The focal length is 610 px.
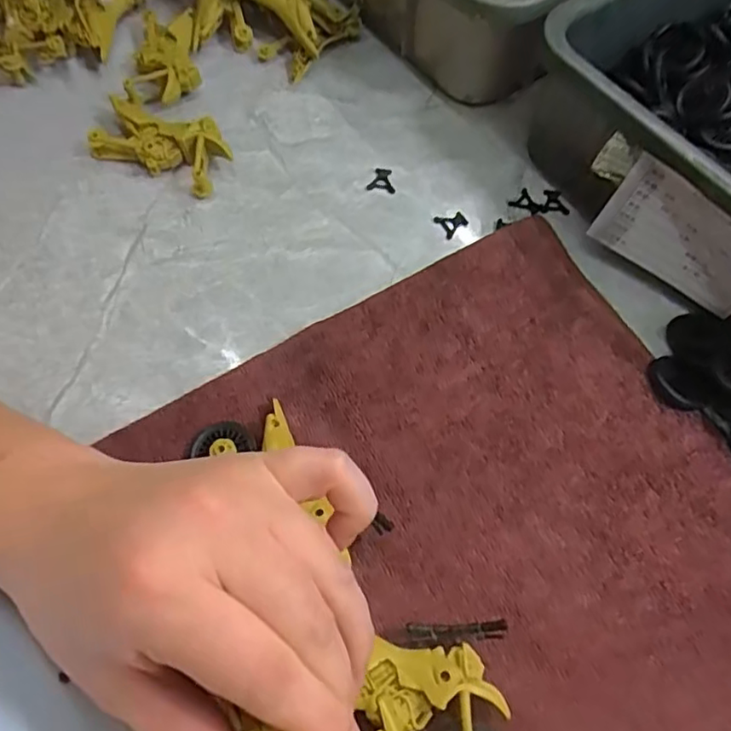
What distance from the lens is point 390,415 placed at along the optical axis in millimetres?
367

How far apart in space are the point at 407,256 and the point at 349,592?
0.279m

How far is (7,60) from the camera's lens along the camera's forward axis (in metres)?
0.477

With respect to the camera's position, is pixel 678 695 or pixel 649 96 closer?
pixel 678 695

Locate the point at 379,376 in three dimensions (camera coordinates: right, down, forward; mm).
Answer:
(9, 7, 378)

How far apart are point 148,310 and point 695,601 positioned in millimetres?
368

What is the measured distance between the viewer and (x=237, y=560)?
0.548 ft

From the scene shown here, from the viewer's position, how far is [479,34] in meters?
0.424

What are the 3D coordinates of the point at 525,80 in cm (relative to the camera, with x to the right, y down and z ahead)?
(12.7, -22.7, 48.7)

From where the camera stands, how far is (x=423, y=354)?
387mm

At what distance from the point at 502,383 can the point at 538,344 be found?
3.9cm

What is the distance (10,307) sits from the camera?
0.395m

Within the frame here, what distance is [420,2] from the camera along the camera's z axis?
452mm

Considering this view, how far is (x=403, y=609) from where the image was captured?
1.059 ft

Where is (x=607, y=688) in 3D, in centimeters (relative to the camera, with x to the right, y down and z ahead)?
(12.3, 16.4, 31.0)

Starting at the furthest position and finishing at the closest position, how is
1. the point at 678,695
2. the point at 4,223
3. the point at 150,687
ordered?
the point at 4,223 → the point at 678,695 → the point at 150,687

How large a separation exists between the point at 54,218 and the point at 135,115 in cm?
9.8

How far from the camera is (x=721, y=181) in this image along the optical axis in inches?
13.34

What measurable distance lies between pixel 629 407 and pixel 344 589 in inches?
10.12

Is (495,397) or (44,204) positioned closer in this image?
(495,397)

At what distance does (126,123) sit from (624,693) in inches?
19.05

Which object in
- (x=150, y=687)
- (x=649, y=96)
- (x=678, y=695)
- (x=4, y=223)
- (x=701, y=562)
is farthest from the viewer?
(x=649, y=96)

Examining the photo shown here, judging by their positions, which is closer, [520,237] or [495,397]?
[495,397]
